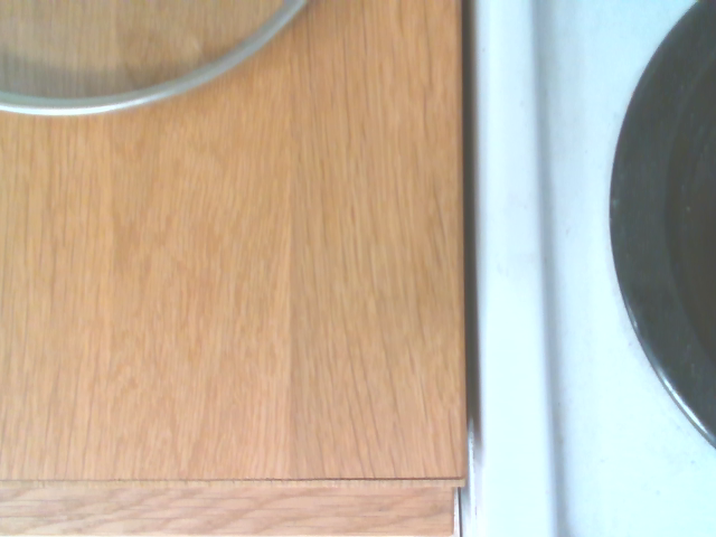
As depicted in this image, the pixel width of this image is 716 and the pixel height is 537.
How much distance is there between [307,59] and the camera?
207 mm

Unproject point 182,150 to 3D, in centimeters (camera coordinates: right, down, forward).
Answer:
(-5.4, -3.4, 20.7)

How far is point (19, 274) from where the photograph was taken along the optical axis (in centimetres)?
20.6

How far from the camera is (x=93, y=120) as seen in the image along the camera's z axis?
208 mm

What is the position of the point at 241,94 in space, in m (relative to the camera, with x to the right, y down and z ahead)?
(-0.036, -0.051, 0.207)

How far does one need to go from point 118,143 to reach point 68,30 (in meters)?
0.04

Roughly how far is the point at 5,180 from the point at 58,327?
0.156 feet

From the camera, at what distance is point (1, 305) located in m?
0.21

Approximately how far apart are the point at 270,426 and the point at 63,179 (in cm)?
9.7

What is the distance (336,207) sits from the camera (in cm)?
20.5

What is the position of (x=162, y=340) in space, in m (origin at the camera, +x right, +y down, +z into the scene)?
(-0.059, 0.024, 0.204)

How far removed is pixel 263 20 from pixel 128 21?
4.1 cm

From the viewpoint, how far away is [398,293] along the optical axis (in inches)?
7.98

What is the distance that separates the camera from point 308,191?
0.20m

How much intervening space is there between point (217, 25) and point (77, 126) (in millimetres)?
53

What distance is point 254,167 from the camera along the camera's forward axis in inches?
8.11

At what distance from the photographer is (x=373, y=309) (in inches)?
7.97

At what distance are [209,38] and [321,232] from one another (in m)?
0.07
